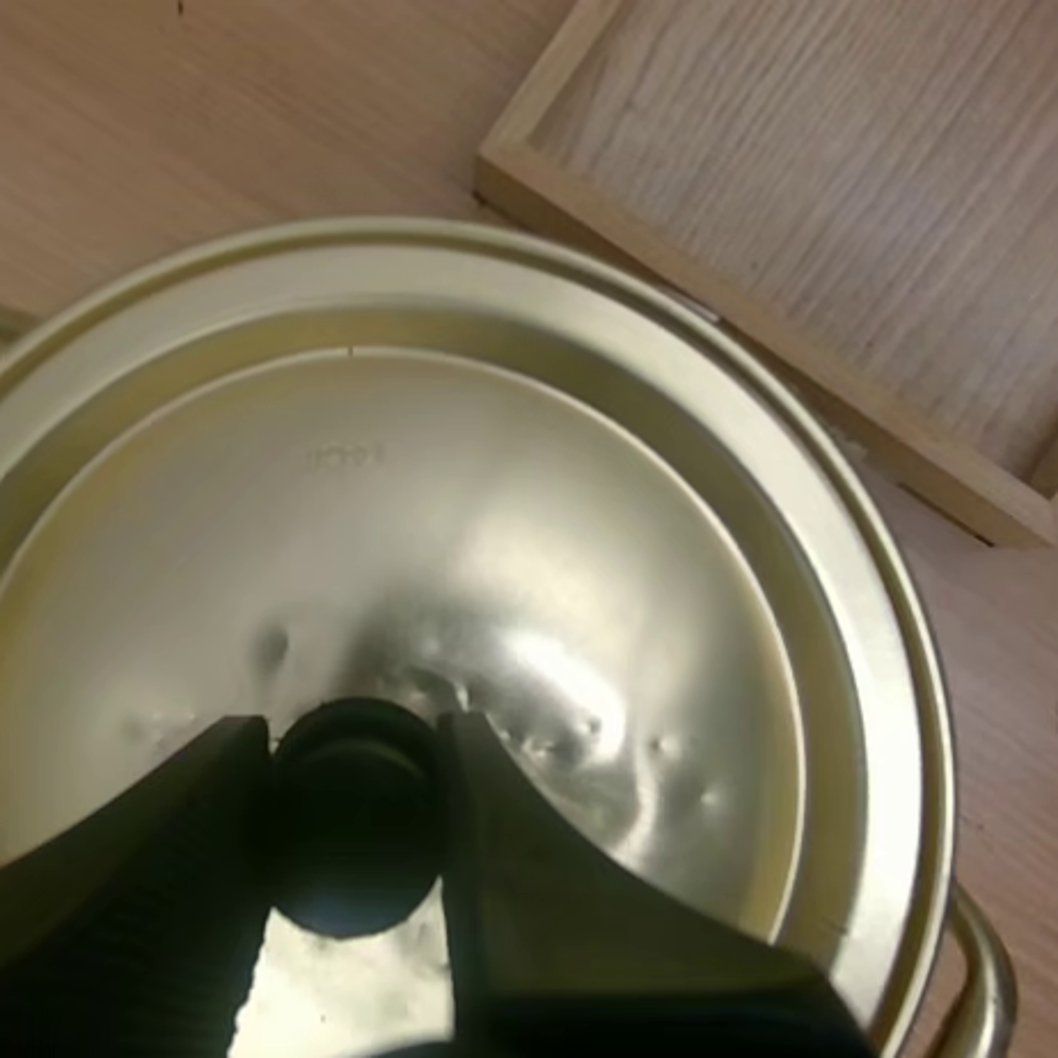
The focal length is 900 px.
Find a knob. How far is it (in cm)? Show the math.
Pixel: (349, 837)
Opposite edges: (348, 699), (348, 937)
Size in pixels = 937 - 699 = 238 px
Physical size: about 3.1 cm
Distance from the camera = focal length * physical size / size in pixels = 900 * 3.1 / 238 = 11.7 cm
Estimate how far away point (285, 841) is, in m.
0.113
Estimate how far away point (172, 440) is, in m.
0.141
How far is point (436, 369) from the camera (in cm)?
14.2
